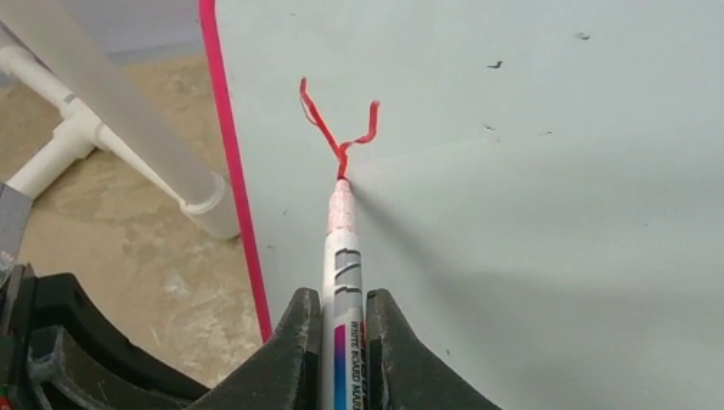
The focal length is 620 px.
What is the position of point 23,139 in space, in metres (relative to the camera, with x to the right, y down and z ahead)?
(-0.323, -0.062, 0.589)

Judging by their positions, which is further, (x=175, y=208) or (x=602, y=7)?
(x=175, y=208)

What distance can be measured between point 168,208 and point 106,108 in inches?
6.65

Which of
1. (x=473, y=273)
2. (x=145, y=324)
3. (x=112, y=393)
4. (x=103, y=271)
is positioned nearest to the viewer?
(x=473, y=273)

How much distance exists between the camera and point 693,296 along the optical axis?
0.148 meters

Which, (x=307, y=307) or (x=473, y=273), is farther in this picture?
(x=473, y=273)

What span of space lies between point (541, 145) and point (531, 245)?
0.029 metres

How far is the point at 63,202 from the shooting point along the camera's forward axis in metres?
0.528

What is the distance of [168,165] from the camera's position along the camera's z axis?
0.378m

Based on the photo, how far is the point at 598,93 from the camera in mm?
138

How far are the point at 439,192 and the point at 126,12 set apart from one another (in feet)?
1.773

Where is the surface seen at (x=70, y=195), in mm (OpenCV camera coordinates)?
(-250, -8, 530)

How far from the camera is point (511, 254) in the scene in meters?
0.170

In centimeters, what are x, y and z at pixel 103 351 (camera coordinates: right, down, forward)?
(-9.8, 5.6, 23.1)

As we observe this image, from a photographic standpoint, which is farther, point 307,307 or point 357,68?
point 357,68

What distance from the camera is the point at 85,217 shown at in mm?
511

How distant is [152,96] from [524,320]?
0.482 m

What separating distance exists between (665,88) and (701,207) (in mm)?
28

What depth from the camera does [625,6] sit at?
12.7cm

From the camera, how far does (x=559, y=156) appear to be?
0.149m

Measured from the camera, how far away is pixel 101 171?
53.7 centimetres

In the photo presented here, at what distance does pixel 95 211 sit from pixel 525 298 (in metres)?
0.430

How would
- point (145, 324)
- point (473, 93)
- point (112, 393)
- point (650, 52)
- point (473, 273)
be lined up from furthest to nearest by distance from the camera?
point (145, 324)
point (112, 393)
point (473, 273)
point (473, 93)
point (650, 52)
